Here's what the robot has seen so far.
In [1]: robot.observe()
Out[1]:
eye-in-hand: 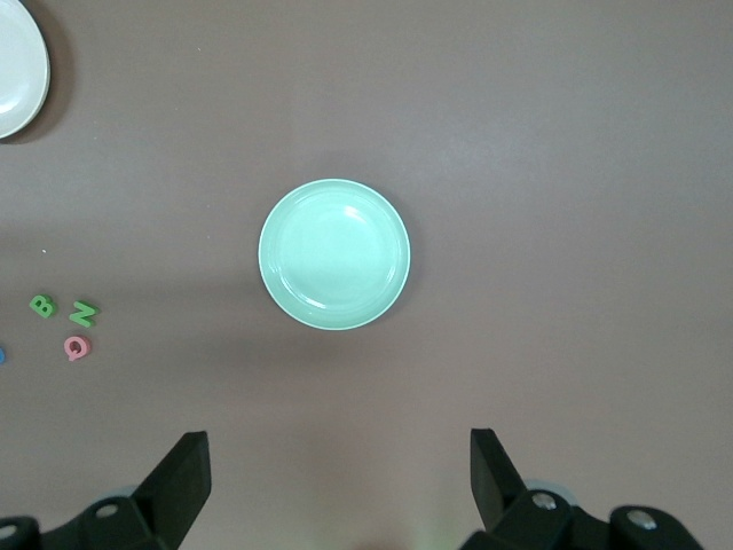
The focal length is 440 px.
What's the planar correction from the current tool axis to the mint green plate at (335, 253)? 3.1 centimeters left; 4.0 centimeters up
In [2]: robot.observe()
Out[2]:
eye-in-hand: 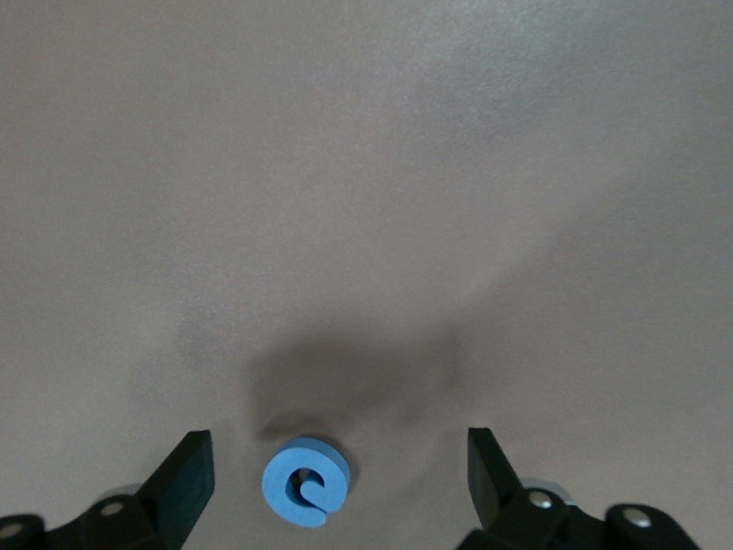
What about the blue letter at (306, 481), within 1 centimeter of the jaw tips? no
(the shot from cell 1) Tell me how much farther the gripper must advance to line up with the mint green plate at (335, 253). 44.4 centimeters
